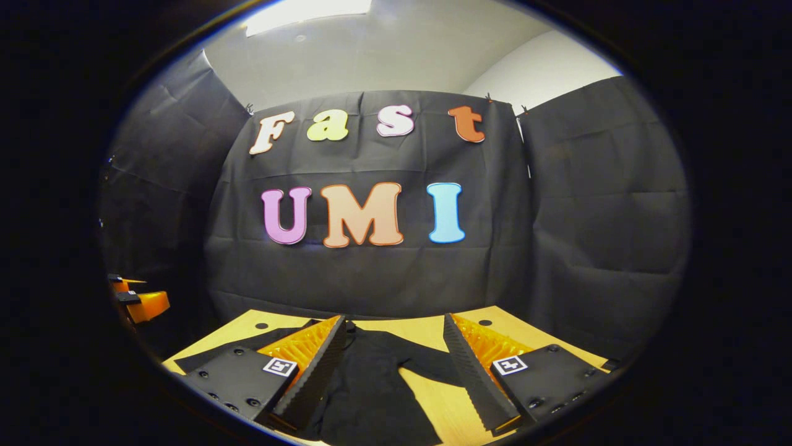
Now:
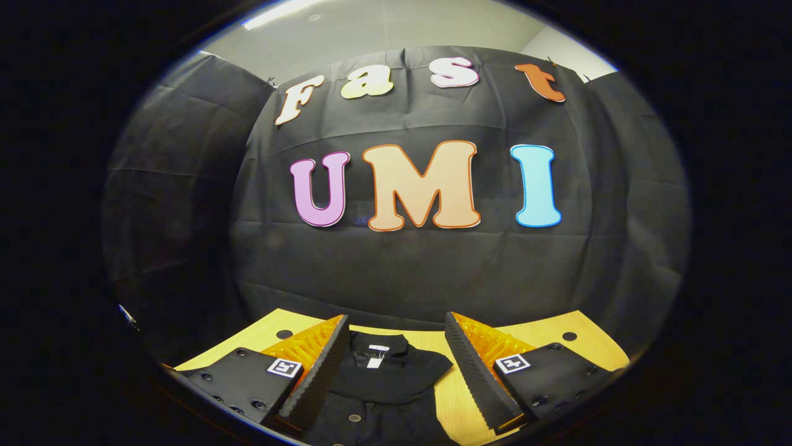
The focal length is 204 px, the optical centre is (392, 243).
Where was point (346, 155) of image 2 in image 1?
[308, 190]
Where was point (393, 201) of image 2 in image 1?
[341, 225]
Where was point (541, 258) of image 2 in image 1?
[452, 265]
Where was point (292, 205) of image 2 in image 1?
[262, 226]
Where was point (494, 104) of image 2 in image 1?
[420, 152]
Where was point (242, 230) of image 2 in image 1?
[215, 244]
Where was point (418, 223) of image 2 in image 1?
[359, 241]
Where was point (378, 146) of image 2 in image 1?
[333, 185]
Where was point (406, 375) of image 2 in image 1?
[355, 344]
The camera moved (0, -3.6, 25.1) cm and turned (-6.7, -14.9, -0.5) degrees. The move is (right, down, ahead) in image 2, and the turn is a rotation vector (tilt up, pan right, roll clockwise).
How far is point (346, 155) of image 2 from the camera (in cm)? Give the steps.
In image 1: (308, 190)
Lens distortion: too large to triangulate
Estimated depth ~ 64.5 cm
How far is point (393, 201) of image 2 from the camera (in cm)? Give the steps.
In image 1: (341, 225)
Lens distortion: small
Corrected for the turn = (341, 225) rotated by (6.7, 14.9, 0.5) degrees = (395, 201)
Shift in x = 395 - 393 = 2 px, too small to triangulate
Estimated depth ~ 62.8 cm
